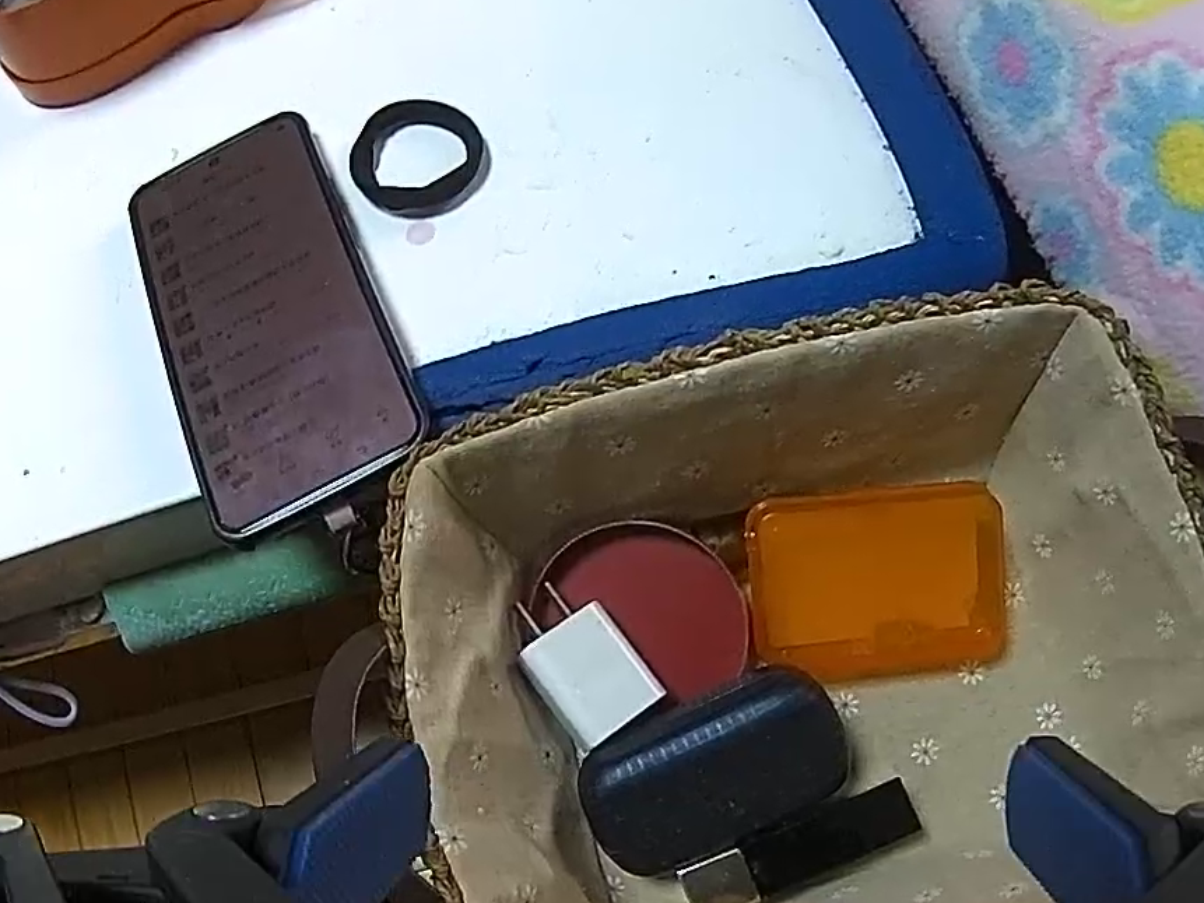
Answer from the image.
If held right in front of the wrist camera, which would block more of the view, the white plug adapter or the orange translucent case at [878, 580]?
the orange translucent case
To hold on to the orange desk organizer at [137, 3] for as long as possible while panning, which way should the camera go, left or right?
left
